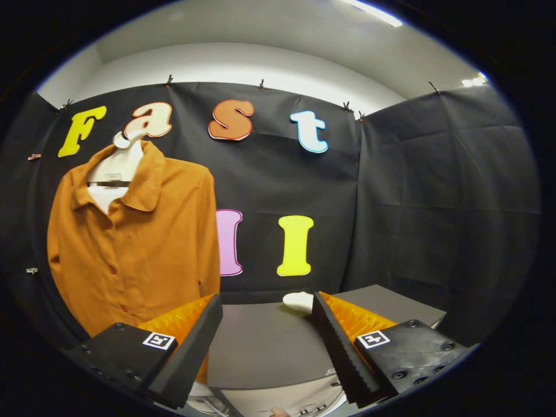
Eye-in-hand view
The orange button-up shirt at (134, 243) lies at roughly 26.6cm from the camera.
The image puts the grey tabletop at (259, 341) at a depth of 27.6cm.
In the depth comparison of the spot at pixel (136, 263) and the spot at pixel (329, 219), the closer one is the spot at pixel (136, 263).
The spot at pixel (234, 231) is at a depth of 75.4cm.
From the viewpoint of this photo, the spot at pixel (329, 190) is 95.3cm away.
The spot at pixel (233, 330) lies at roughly 30.5cm from the camera.
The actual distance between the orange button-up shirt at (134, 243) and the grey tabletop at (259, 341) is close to 31.9cm.
